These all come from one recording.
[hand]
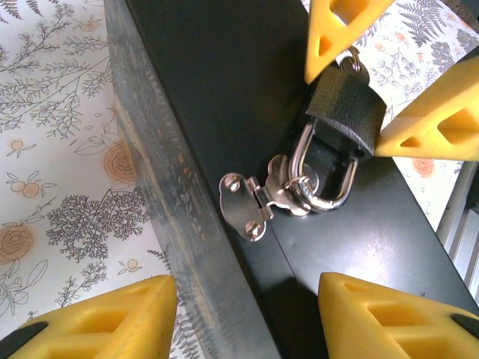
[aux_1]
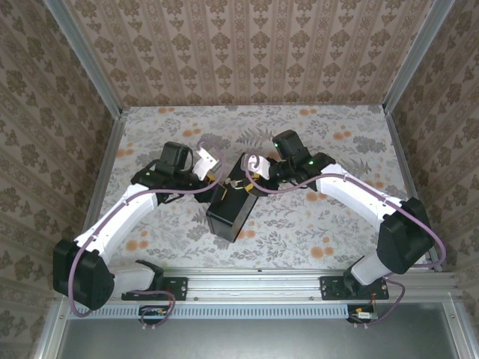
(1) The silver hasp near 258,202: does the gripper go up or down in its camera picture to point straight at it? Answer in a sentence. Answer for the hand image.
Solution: It has to go up to point at the silver hasp near 258,202.
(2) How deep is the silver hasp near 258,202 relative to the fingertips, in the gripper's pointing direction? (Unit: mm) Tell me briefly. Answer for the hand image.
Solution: 13 millimeters ahead.
